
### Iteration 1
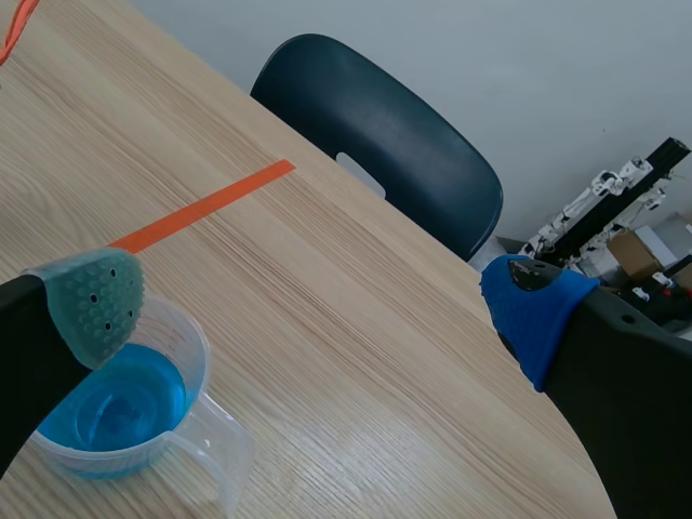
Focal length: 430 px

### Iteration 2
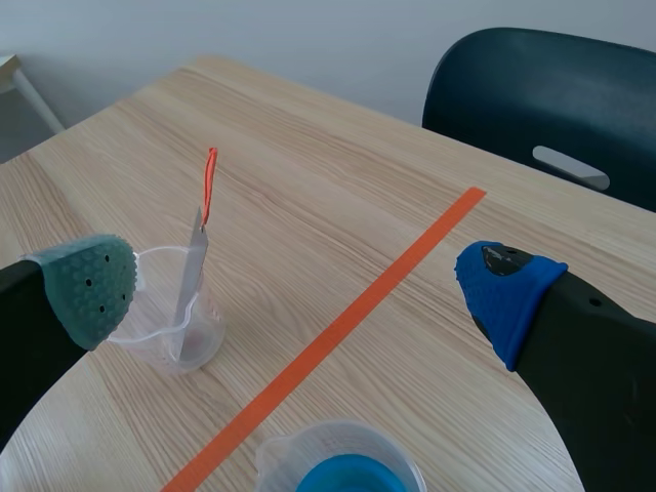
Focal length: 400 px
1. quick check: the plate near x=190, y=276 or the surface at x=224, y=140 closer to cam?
the plate near x=190, y=276
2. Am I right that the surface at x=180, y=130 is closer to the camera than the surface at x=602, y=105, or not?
no
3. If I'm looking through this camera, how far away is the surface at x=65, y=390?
0.377 m
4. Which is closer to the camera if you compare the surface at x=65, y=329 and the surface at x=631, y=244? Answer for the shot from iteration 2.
the surface at x=65, y=329
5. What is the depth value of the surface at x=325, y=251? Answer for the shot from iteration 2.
0.436 m
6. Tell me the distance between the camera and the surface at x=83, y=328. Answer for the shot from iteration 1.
0.090 m
